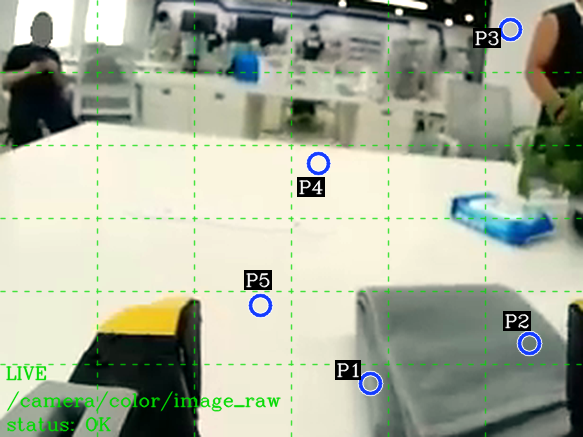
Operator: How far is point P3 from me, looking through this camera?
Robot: About 3046 millimeters.
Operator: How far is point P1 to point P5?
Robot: It comes to 166 millimeters.
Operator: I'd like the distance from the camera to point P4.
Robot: It's about 1045 millimeters away.
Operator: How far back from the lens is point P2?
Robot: Looks like 295 millimeters.
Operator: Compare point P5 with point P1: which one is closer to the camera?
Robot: It's point P1.
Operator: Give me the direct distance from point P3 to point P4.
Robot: roughly 3218 millimeters
